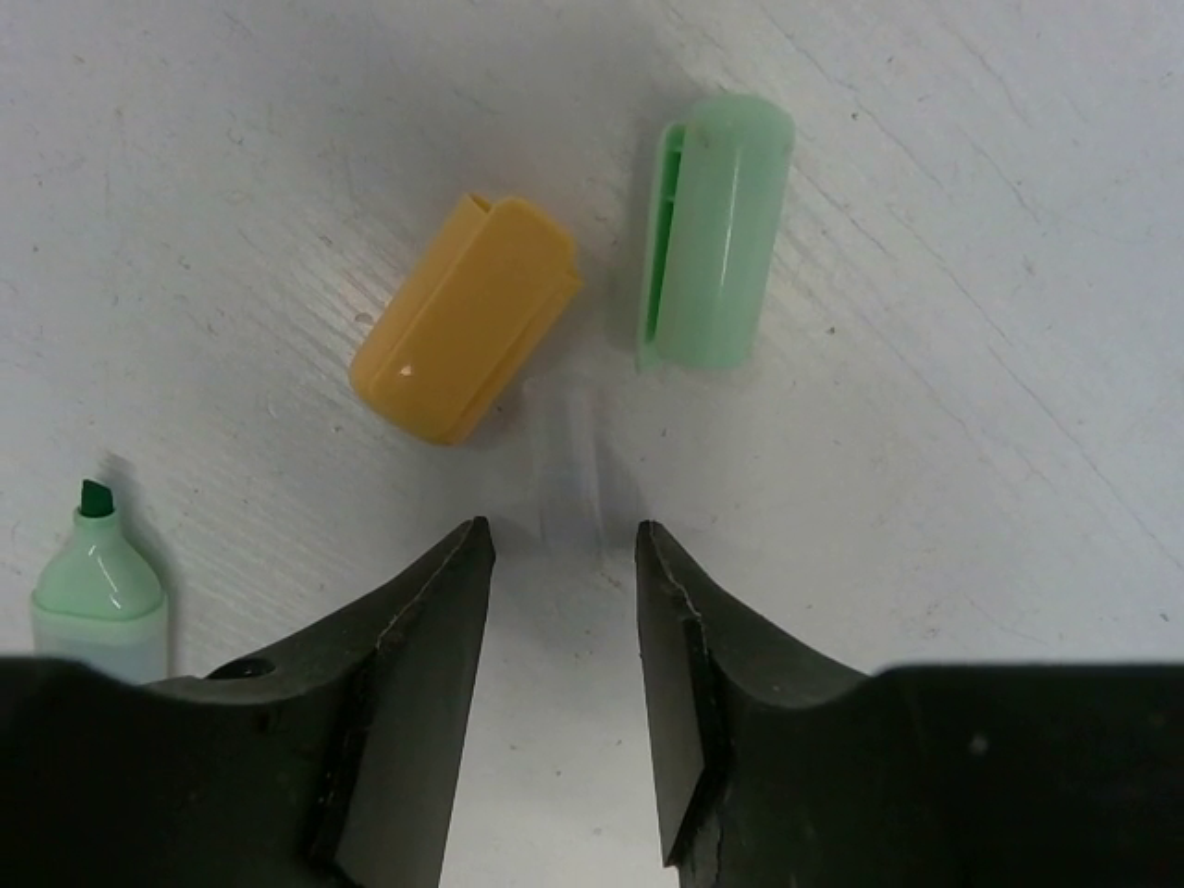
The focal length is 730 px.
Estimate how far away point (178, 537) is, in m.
0.145
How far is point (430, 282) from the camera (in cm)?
11.4
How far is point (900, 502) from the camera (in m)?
0.153
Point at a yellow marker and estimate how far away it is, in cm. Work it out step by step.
Pixel: (494, 278)
Edge pixels: (394, 422), (541, 213)
Size in pixels = sqrt((541 - 394)^2 + (422 - 213)^2) = 256 px
True size: about 4.2 cm
Distance = focal length * true size / size in pixels = 730 * 4.2 / 256 = 12.0 cm
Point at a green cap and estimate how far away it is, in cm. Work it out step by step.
Pixel: (722, 176)
Edge pixels: (689, 365), (735, 95)
Size in pixels = sqrt((735 - 689)^2 + (365 - 95)^2) = 274 px
True size: about 4.1 cm
Distance = focal length * true size / size in pixels = 730 * 4.1 / 274 = 10.9 cm
